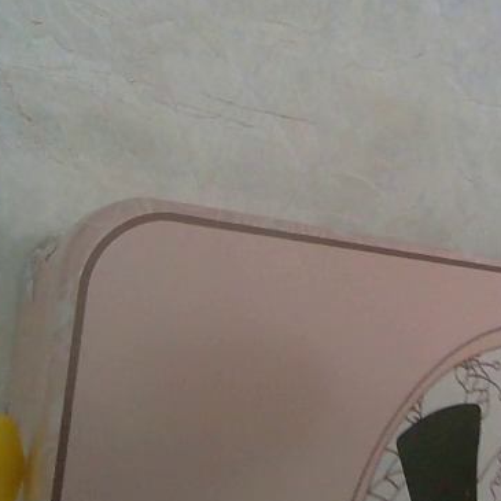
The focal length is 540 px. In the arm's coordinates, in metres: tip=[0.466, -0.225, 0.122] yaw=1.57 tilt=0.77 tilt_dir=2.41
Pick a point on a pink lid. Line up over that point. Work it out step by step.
Pink lid: pixel (261, 375)
Spot straight below the gripper: (248, 426)
Offset right in the image ≈ 0.003 m
Offset up in the image ≈ 0.009 m
Image right, in the arm's axes = (cos(yaw), sin(yaw)) = (cos(1.57), sin(1.57)) = (0.001, 1.000)
Image up, in the arm's axes = (-sin(yaw), cos(yaw)) = (-1.000, 0.001)
Move = offset right * image right + offset up * image up = 0.003 * (0.001, 1.000) + 0.009 * (-1.000, 0.001) = (-0.009, 0.003) m
Target = tip + move = (0.466, -0.225) + (-0.009, 0.003) = (0.457, -0.222) m
Distance to move = sqrt((-0.009)^2 + 0.003^2) = 0.009 m
Lined up before the move (within 0.02 m)? 0.009 < 0.02, so yes
